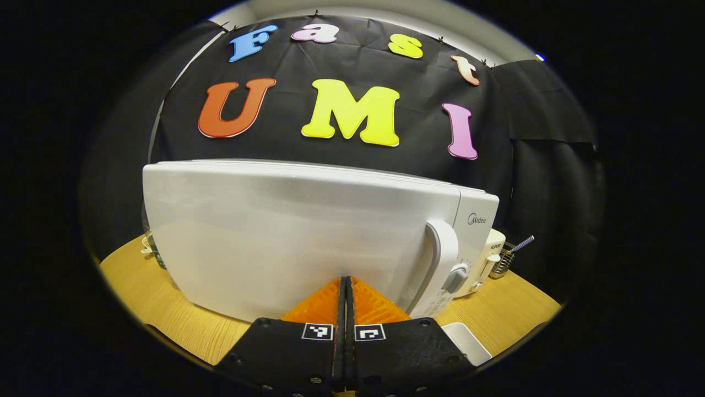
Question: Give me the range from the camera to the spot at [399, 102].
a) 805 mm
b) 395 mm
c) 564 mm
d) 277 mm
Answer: c

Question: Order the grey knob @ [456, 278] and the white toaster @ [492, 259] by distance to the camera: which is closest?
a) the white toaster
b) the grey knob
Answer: b

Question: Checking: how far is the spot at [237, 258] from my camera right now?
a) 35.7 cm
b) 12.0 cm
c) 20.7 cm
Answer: b

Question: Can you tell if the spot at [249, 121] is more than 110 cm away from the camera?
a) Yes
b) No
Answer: b

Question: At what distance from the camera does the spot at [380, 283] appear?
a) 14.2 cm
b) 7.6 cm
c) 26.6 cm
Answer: a

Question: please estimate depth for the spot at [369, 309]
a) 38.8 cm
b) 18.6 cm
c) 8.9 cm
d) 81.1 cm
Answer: c

